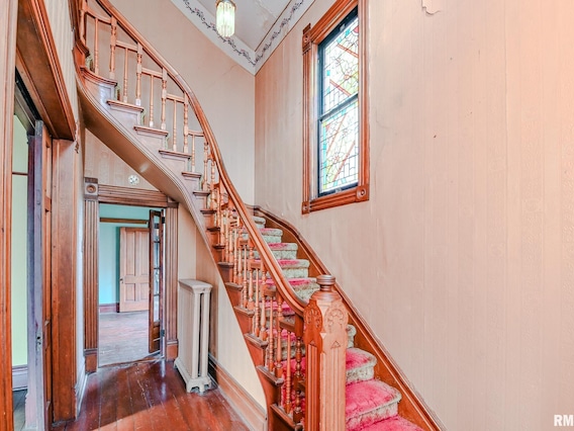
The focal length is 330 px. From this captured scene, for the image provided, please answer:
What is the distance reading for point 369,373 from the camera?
2387mm

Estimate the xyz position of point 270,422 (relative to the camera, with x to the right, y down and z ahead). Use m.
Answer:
(-0.11, 1.37, 2.17)

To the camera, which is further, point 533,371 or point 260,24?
point 260,24

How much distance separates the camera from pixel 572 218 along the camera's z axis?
146 cm

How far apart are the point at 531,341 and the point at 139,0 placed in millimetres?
5140

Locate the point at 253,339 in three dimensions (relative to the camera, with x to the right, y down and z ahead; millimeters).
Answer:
(-246, 894, 2368)

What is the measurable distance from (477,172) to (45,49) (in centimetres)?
219

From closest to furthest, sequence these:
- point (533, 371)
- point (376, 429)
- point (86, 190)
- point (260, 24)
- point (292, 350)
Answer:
point (533, 371), point (376, 429), point (292, 350), point (86, 190), point (260, 24)

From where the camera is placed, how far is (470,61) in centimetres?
191

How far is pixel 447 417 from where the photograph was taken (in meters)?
1.96

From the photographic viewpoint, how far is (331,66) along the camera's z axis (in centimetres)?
322

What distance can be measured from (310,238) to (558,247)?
208 centimetres

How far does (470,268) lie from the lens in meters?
1.86

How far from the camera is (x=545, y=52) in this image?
1.58 meters

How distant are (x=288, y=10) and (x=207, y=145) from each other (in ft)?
6.50

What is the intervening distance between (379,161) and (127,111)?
233 cm

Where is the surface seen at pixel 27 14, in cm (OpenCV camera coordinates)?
(-92, -71, 114)

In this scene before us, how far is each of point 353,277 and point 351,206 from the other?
1.93 feet

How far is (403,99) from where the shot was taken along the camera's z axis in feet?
7.66

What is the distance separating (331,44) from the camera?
321 centimetres

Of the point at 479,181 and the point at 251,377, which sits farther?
the point at 251,377

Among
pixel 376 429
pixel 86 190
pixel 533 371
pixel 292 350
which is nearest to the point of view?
pixel 533 371
